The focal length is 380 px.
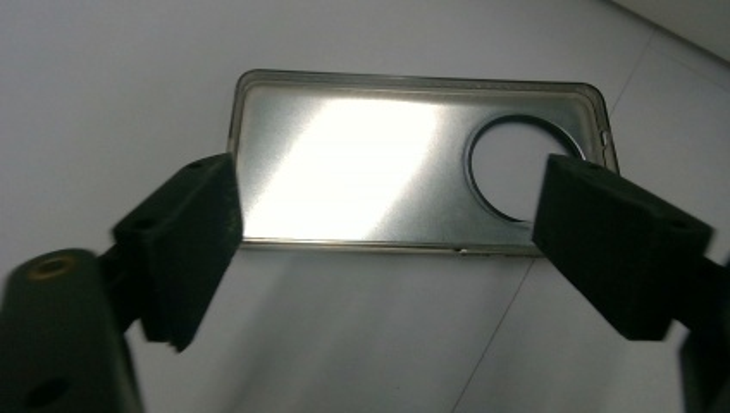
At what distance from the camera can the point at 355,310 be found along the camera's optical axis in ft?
0.482

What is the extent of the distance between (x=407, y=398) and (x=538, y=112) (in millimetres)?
140

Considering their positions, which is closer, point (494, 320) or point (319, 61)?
point (494, 320)

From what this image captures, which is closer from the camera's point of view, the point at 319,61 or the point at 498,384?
the point at 498,384

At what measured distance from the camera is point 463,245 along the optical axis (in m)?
0.157

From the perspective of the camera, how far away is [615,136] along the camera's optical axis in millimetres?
179

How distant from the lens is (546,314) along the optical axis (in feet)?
0.496

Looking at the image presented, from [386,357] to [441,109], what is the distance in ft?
0.370

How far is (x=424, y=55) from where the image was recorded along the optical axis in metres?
0.186

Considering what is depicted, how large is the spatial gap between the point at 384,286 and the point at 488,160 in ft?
0.244

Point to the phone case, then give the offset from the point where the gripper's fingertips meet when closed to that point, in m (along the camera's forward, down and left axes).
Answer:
[414,164], offset (0.060, -0.014, -0.017)

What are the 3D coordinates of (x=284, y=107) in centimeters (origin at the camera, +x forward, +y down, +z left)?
(17.2, -4.6, 3.7)

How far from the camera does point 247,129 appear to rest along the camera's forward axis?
0.167 meters

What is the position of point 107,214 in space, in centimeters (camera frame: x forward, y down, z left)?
(15.1, 0.3, 10.5)

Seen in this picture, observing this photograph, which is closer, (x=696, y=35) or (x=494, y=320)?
(x=494, y=320)

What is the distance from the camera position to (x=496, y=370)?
14.3cm

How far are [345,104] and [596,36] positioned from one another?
14.1 cm

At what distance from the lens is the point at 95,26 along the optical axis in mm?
178
